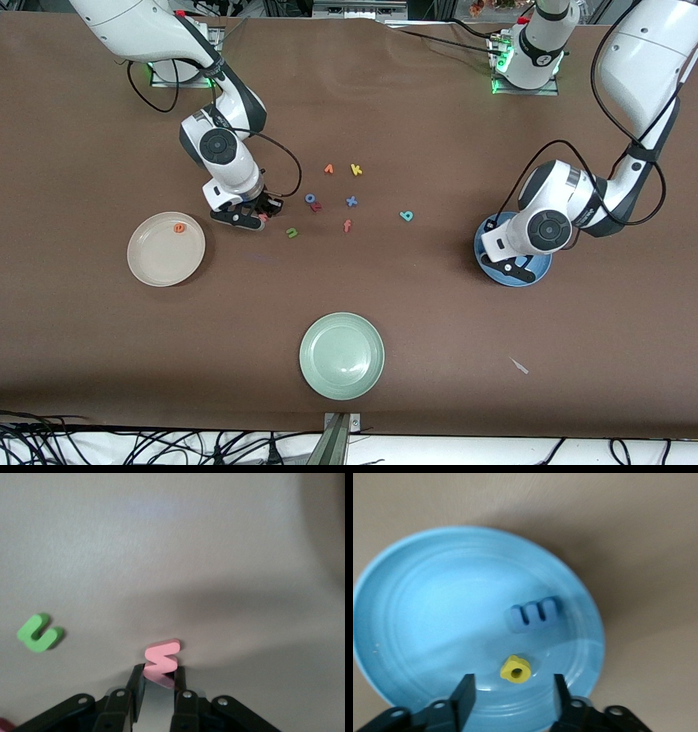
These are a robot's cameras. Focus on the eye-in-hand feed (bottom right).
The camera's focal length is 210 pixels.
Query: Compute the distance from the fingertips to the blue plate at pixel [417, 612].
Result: The blue plate at pixel [417, 612] is 9.9cm away.
